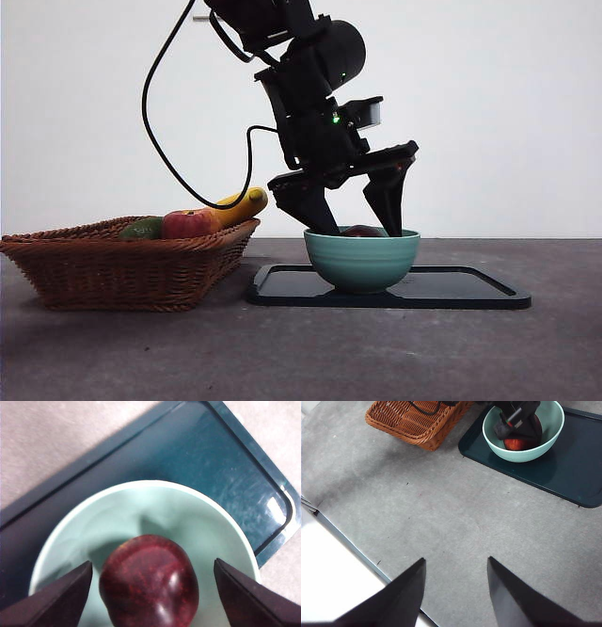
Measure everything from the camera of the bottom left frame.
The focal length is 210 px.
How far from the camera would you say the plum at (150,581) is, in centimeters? Looks like 10.8 centimeters.
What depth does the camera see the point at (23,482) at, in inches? 6.6 inches or so.
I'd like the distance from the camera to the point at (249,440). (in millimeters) I'd say 193 millimeters.
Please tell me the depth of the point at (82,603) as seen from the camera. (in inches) About 4.3 inches.
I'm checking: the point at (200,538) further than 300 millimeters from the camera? No
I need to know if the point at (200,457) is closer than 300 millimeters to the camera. Yes
